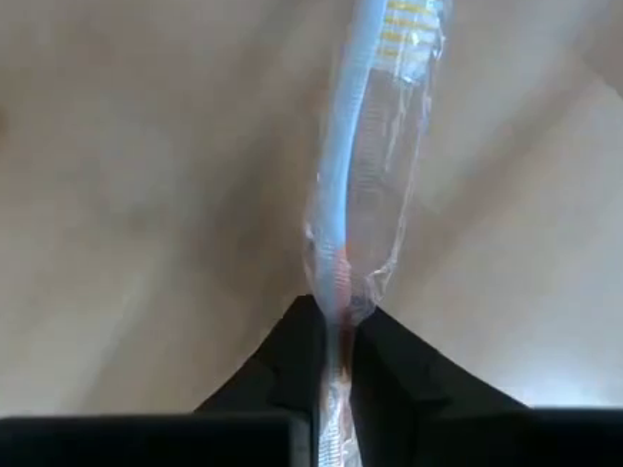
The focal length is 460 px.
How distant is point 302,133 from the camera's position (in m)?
0.106

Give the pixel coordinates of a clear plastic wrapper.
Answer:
(362, 190)

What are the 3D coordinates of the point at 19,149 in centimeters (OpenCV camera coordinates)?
(-6.3, -1.8, 9.6)

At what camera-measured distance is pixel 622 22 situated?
0.113m

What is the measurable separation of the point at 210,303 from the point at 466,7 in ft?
0.300

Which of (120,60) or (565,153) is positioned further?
(565,153)

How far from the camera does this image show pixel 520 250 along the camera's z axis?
12.6cm

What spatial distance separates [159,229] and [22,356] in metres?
0.046

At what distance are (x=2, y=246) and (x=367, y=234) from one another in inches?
3.33

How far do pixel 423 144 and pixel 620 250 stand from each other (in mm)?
68

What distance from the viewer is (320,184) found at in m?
0.109

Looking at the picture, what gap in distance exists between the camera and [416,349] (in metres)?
0.077

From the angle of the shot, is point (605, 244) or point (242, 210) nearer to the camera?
point (242, 210)

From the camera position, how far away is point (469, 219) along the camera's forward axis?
12.0 cm

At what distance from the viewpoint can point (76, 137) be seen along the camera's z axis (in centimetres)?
9.8

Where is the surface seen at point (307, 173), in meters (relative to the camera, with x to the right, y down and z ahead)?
(-0.001, -0.014, 0.109)

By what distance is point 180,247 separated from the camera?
0.108 metres
